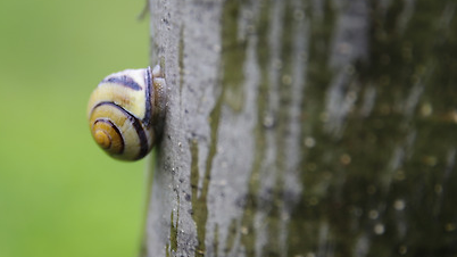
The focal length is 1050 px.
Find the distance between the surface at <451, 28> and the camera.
7.5 inches
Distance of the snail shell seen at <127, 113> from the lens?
9.2 inches
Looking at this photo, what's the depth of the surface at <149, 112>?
8.9 inches
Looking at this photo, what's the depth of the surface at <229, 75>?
7.9 inches
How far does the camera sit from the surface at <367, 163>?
7.7 inches
